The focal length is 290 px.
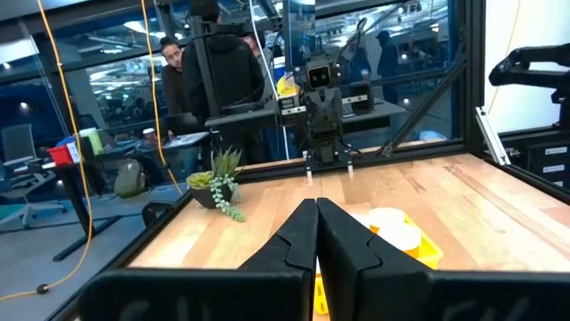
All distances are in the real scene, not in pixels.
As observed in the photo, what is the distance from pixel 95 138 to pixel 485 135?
8.030ft

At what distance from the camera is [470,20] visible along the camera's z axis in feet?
2.08

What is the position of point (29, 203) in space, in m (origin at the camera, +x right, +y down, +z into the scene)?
(-3.154, 0.496, 3.492)

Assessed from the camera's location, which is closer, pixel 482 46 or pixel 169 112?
pixel 482 46

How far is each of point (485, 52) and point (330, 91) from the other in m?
0.41

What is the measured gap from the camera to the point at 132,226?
107.71 inches

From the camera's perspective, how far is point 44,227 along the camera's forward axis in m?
3.10

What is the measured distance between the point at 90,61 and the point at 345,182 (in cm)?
395.4

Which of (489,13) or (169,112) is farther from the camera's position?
(169,112)

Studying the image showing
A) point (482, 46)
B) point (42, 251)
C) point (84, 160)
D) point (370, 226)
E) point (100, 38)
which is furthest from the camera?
point (100, 38)

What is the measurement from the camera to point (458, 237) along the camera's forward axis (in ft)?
1.34

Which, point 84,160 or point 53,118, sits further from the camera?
point 53,118

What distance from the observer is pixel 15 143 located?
9.797ft

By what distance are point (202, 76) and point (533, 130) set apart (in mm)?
1078

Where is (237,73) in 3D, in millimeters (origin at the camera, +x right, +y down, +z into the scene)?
(-220, -393, 1265)

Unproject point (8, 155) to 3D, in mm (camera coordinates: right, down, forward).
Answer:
(-2910, -79, 2979)

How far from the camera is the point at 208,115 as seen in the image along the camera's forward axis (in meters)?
1.22

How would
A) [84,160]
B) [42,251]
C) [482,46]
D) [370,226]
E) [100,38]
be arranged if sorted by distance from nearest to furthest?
[370,226] → [482,46] → [84,160] → [42,251] → [100,38]

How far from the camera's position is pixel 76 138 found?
209.0cm

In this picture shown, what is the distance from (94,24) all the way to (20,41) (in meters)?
0.89

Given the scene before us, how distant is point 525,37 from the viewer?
711 mm

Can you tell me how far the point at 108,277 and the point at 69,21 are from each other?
452.3 cm

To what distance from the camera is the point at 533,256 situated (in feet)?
1.14
